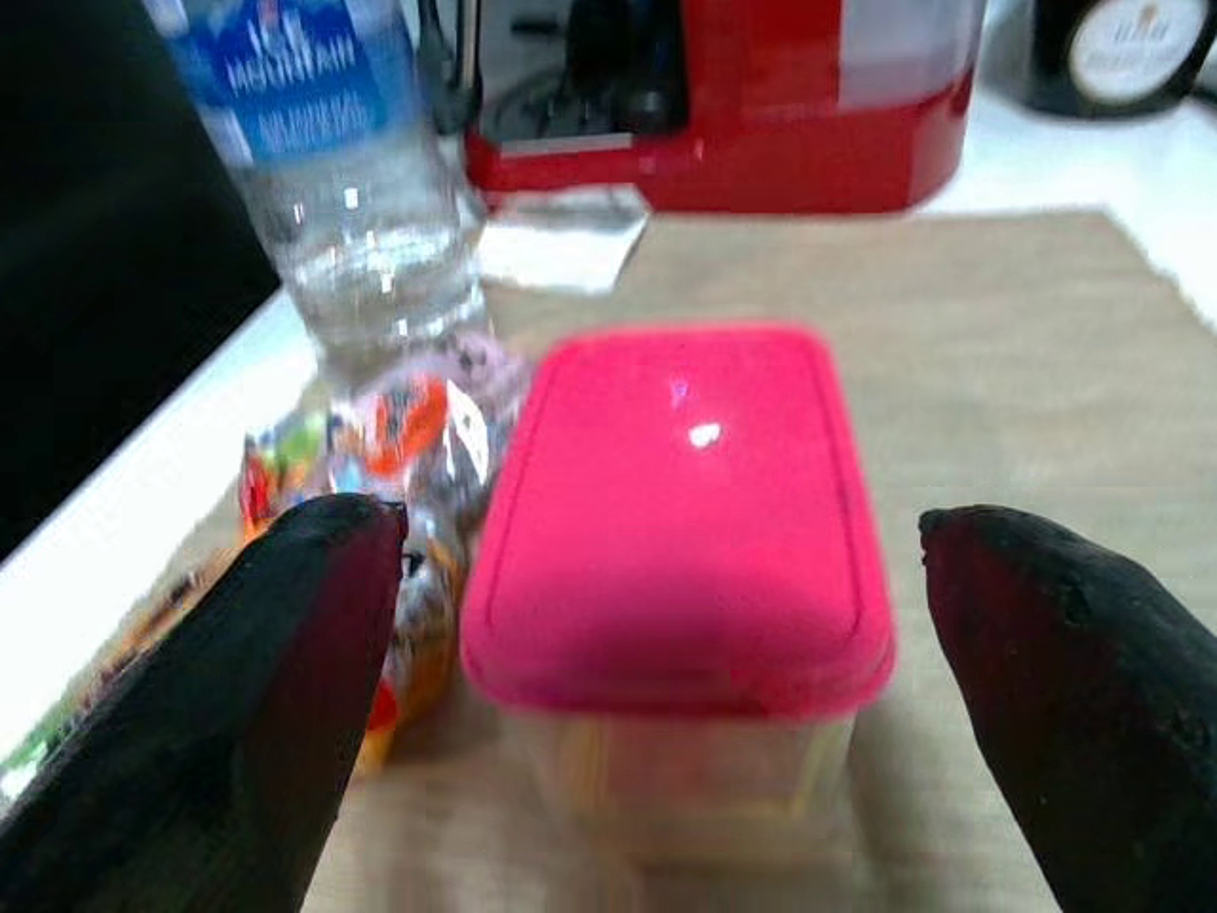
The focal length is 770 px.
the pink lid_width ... 7 cm.
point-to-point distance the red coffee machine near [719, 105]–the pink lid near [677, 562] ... 28 cm.
